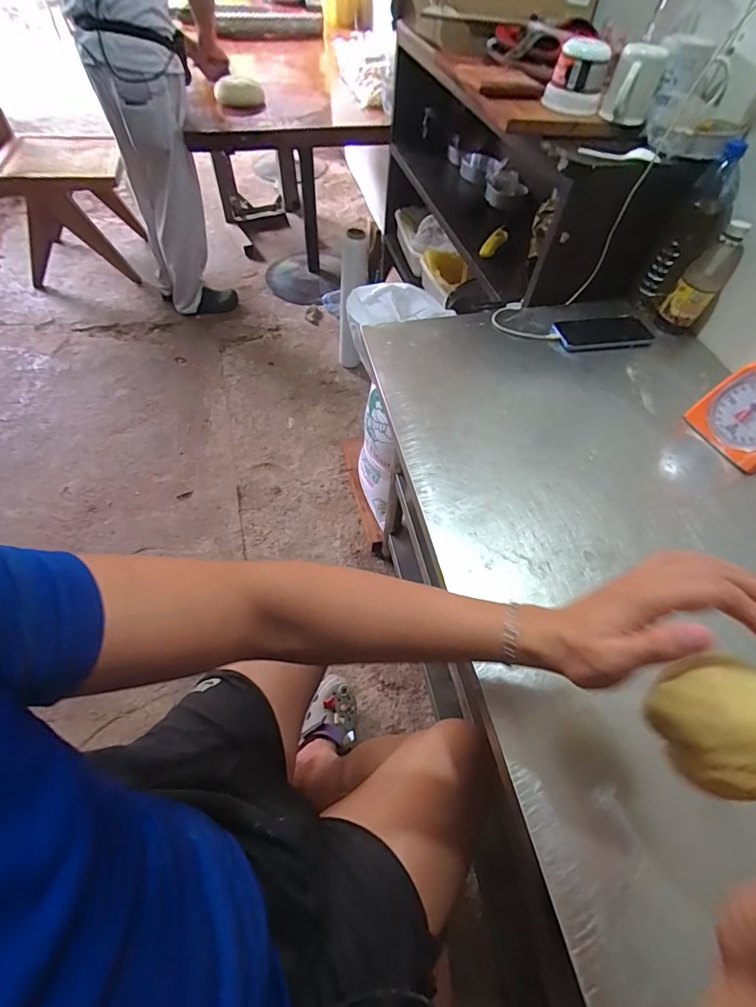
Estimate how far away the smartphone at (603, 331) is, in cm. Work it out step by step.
Opposite edges: (558, 339), (651, 330)
Real span across the line of sight ≈ 16.4 cm
Apparent span = √((651 - 558)² + (339 - 330)²) = 93 px
Focal length ≈ 450 px
Depth = focal length · real span / apparent span = 450 · 16.4 / 93 = 79.4 cm
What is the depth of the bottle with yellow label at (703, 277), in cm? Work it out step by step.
Opposite edges: (746, 222), (666, 331)
Real span across the line of sight ≈ 22.6 cm
Apparent span = √((746 - 666)² + (331 - 222)²) = 135 px
Depth = focal length · real span / apparent span = 450 · 22.6 / 135 = 75.3 cm
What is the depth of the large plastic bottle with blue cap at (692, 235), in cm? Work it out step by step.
Opposite edges: (747, 145), (641, 306)
Real span across the line of sight ≈ 32.1 cm
Apparent span = √((747 - 641)² + (306 - 145)²) = 193 px
Depth = focal length · real span / apparent span = 450 · 32.1 / 193 = 74.8 cm
